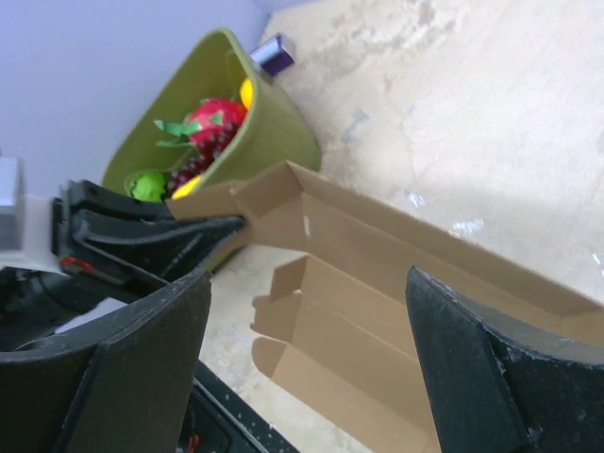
**Question:** How far do the arm's fingertips sit from the fruit basket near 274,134? Tell me briefly.
**Answer:** Roughly 0.366m.

**Question:** Give me the range from the camera to the box near 336,344. Tell me briefly.
**Answer:** Roughly 0.377m from the viewpoint.

**Question:** Right or left: which way to slide the gripper toward the box near 336,344? Answer in a sentence.
**Answer:** That's right.

